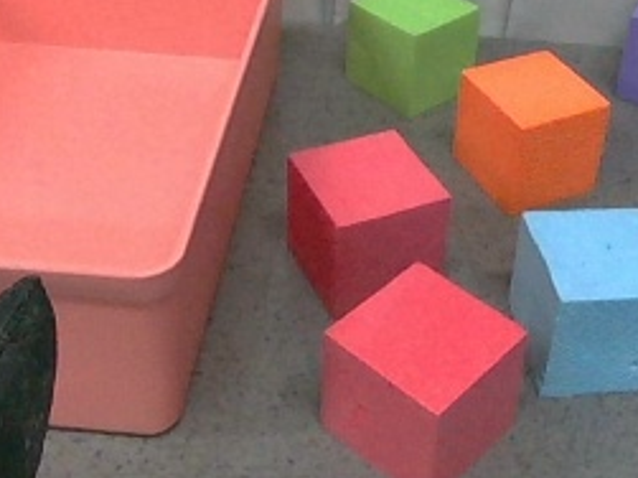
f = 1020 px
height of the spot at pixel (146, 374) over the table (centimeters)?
It's 5 cm up.
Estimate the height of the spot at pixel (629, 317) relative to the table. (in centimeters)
It's 5 cm up.
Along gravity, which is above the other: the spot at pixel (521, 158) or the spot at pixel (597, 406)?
It's the spot at pixel (521, 158).
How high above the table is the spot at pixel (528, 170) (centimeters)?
It's 3 cm up.
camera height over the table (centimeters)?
The camera is at 35 cm.
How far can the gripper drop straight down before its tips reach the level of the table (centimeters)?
I'd estimate 28 cm.
